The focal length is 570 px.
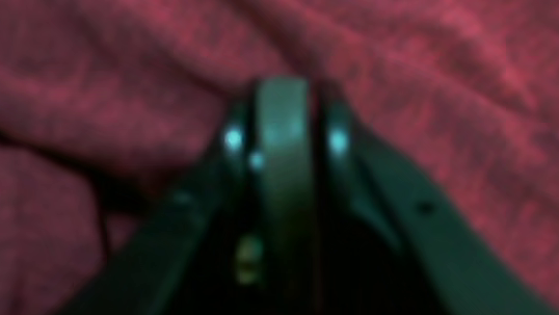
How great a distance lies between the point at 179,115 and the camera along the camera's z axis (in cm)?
12.7

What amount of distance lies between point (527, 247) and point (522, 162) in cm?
1.9

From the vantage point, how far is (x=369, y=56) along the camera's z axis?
0.401 feet

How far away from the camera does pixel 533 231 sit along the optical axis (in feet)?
0.392

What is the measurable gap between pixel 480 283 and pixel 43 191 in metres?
0.092

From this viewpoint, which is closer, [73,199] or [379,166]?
[379,166]

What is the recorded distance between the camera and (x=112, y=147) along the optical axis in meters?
0.119

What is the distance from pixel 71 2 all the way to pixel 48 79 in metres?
0.018

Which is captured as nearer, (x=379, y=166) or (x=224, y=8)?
(x=379, y=166)

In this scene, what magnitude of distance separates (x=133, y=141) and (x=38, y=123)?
23 millimetres

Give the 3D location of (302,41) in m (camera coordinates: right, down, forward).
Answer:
(0.005, -0.025, 0.124)

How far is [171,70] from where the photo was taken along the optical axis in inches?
5.03

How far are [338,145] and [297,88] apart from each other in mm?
14

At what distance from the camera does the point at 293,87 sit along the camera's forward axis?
0.329 ft

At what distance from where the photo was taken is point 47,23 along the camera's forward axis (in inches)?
5.17

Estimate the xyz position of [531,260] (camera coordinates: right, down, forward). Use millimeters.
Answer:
(54, 22, 120)

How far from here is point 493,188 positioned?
120 mm

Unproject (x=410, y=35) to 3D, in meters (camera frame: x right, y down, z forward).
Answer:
(0.029, -0.027, 0.125)

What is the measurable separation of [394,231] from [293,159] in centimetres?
2.3

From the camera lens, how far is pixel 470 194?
0.394 ft
